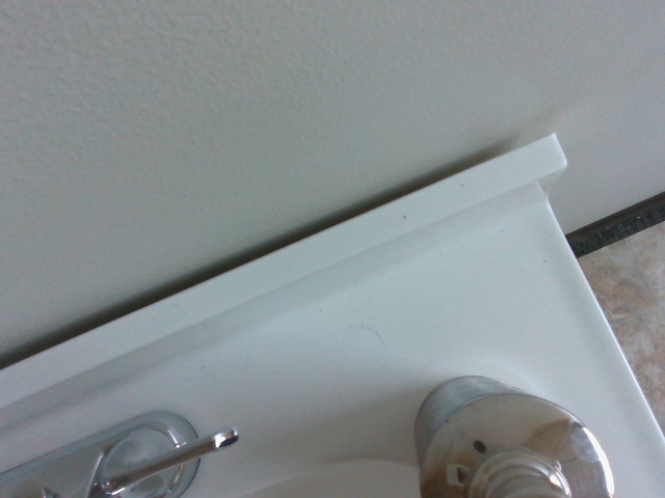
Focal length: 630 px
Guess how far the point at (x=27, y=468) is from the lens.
The camera is 37.2 centimetres from the point at (x=27, y=468).
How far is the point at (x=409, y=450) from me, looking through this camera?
36.9 centimetres.
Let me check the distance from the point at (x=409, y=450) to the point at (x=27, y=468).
That's roughly 22.4 centimetres.
